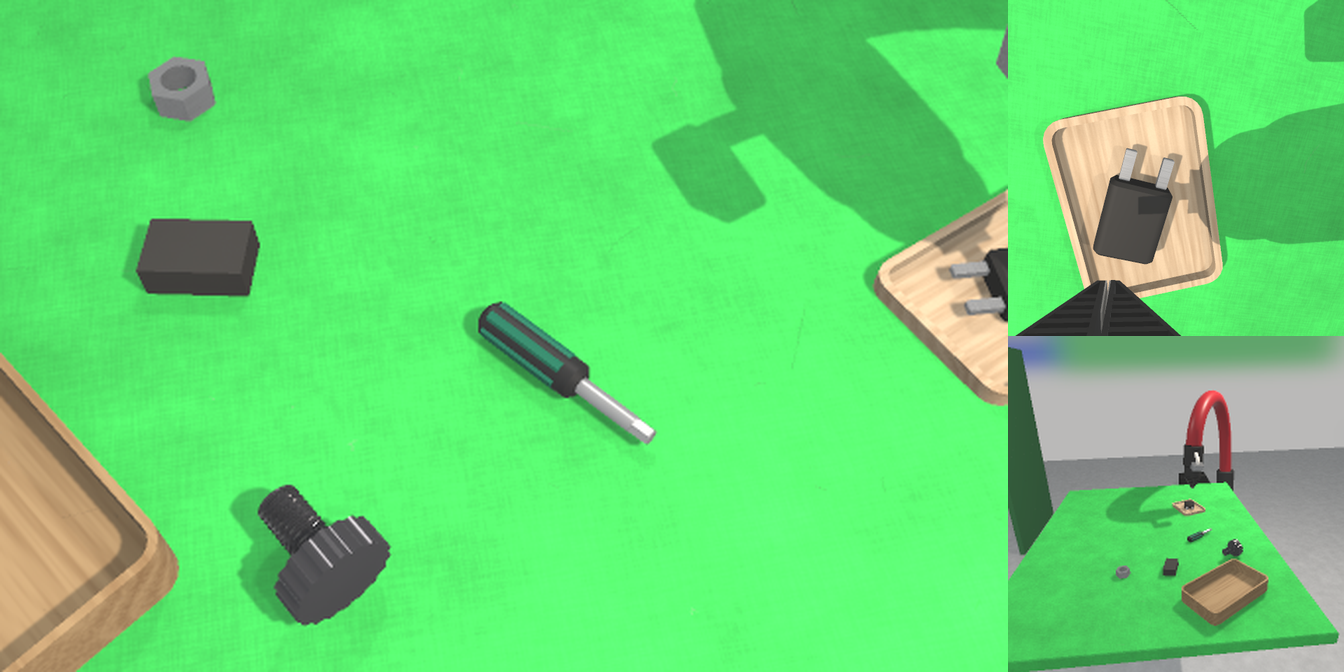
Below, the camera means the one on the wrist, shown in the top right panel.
How far is the tray beyond where the jaws currently end, along the gripper axis? No need to be exact.
3 in
Which way, up or down in the wrist camera picture, should the jaws move so they point straight at the tray?
Up
Should the end effector go left or right so it's aligned with the tray?
Left
i need the depth for the plug
No need to be exact.
6 in
